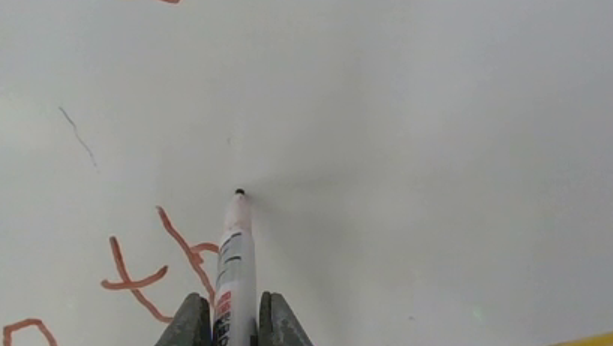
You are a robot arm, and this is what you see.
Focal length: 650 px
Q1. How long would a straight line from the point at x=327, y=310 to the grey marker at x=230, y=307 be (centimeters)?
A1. 11.0

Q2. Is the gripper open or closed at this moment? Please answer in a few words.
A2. Closed around an object

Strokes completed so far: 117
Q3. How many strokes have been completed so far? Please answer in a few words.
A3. 117 strokes

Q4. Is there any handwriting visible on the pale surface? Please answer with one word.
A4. Yes

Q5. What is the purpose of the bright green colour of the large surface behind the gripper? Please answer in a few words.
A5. The surface is pale grey, not green.

